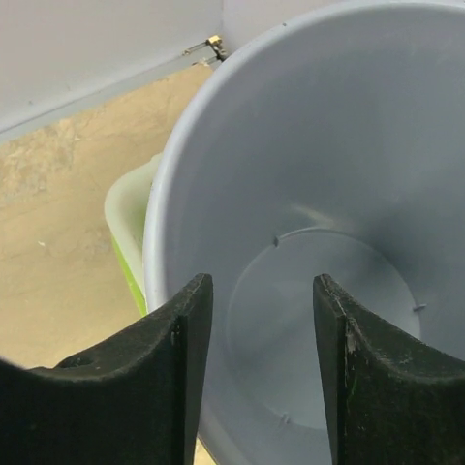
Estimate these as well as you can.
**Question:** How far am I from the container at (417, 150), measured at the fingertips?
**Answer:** 12.1 cm

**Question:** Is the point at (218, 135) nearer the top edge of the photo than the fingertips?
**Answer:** yes

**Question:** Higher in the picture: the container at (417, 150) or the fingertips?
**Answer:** the container at (417, 150)

